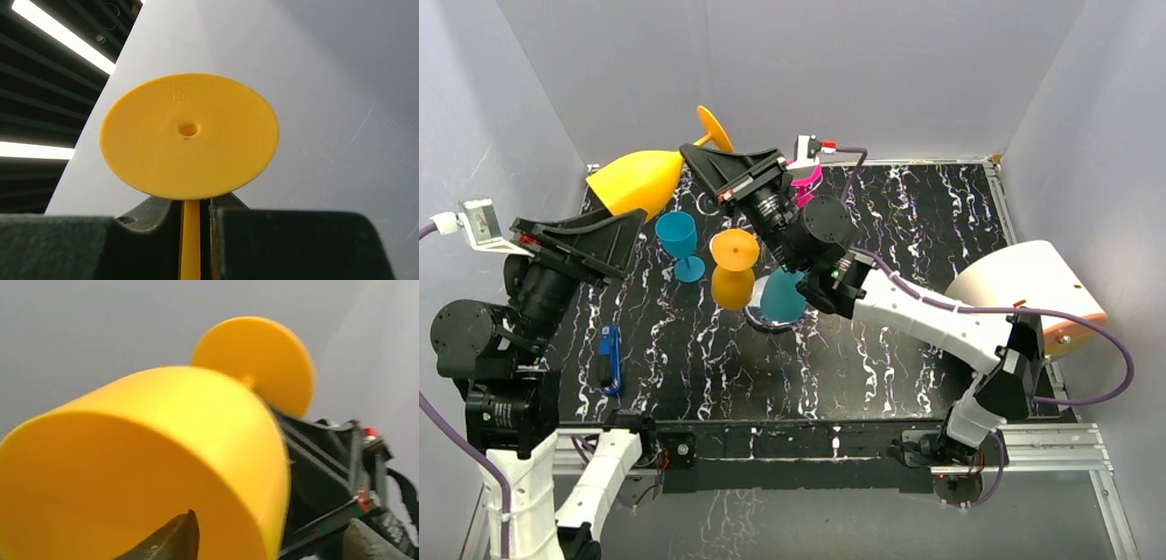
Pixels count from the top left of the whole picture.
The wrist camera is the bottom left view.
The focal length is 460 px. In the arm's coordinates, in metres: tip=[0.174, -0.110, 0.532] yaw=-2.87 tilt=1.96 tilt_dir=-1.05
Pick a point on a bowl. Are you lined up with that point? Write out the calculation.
Bowl: pixel (143, 497)
Spot straight below the gripper: (268, 523)
Gap right in the image ~ -0.038 m
Gap up in the image ~ -0.022 m (measured parallel to the ground, though from here the point appears above the landing spot)
Image right, in the arm's axes = (cos(yaw), sin(yaw)) = (cos(-2.87), sin(-2.87)) = (-0.963, -0.268)
Image up, in the arm's axes = (-sin(yaw), cos(yaw)) = (0.268, -0.963)
Move = gap right * image right + gap up * image up = -0.038 * (-0.963, -0.268) + (-0.022) * (0.268, -0.963) = (0.031, 0.031) m
Target = tip + move = (0.174, -0.110) + (0.031, 0.031) = (0.205, -0.079) m
Length of the move = sqrt(0.031**2 + 0.031**2) = 0.044 m
Lined up (within 0.02 m)? 0.044 >= 0.02, so no
